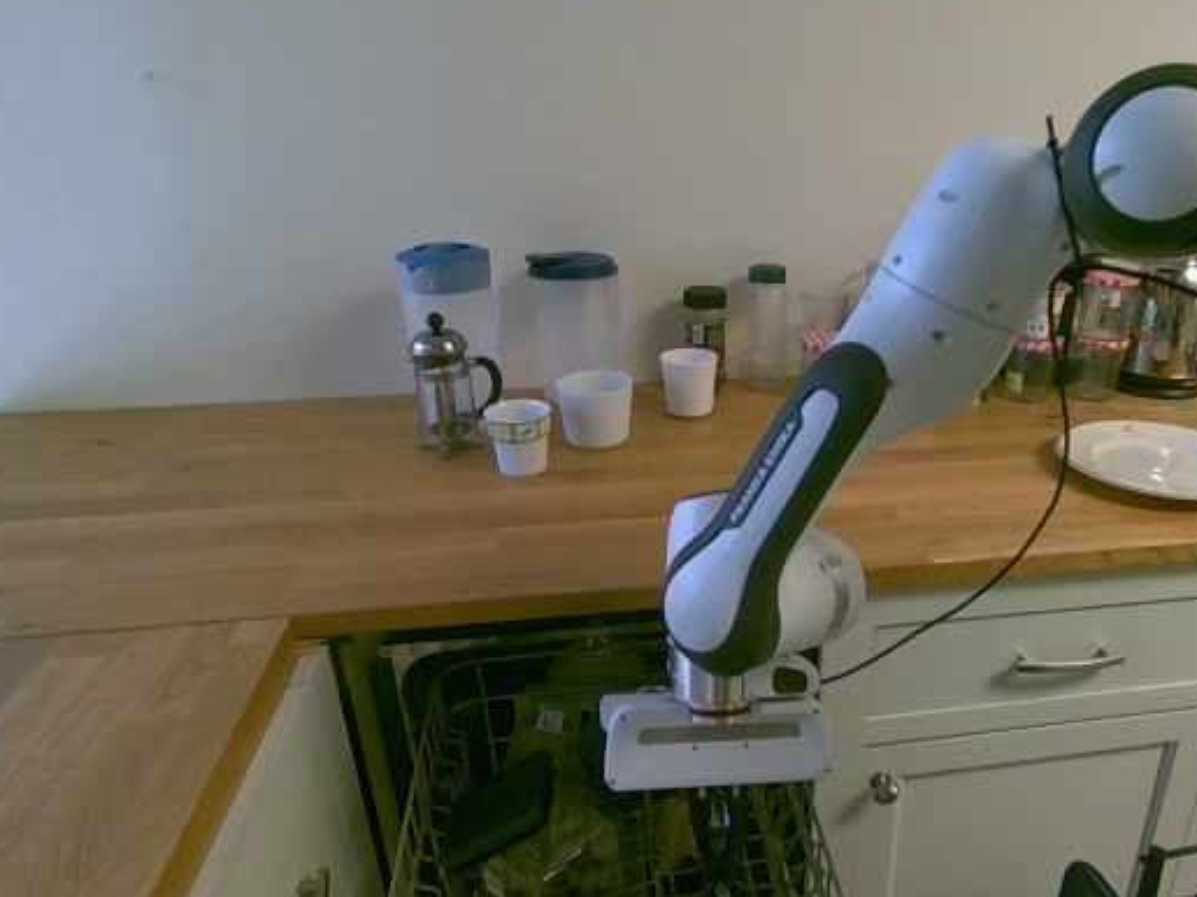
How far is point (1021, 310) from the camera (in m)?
0.629
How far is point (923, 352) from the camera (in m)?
0.627
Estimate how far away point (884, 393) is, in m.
0.623
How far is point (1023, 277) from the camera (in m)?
0.615
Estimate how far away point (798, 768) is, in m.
0.815
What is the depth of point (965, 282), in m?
0.612
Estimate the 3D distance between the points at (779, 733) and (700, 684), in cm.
9.1
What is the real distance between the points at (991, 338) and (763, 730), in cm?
39.0
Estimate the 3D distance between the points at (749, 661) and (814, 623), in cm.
6.8
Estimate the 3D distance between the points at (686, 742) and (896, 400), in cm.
36.1
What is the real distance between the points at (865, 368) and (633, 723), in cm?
37.5
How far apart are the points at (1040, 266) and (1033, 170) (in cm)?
6.1
